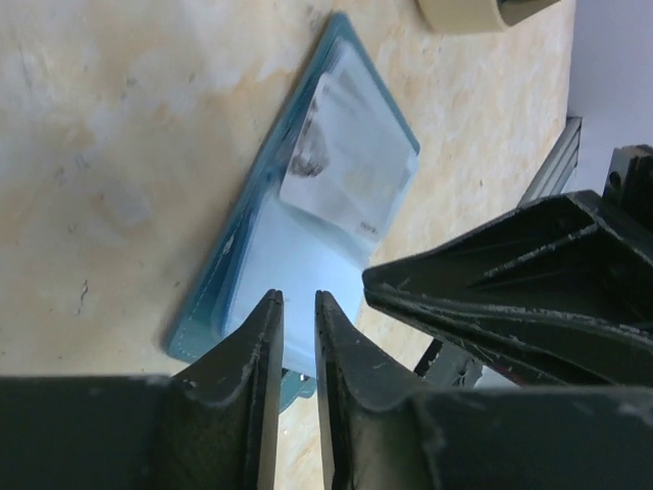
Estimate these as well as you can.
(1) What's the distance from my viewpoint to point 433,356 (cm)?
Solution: Approx. 38.1 cm.
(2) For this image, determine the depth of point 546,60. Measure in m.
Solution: Approx. 0.468 m.
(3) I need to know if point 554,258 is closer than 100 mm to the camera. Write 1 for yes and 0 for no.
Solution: 0
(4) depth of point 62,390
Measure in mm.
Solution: Approx. 32 mm.
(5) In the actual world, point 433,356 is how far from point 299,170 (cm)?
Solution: Approx. 25.7 cm.
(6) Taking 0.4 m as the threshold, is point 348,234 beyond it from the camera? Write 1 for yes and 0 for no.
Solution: 0
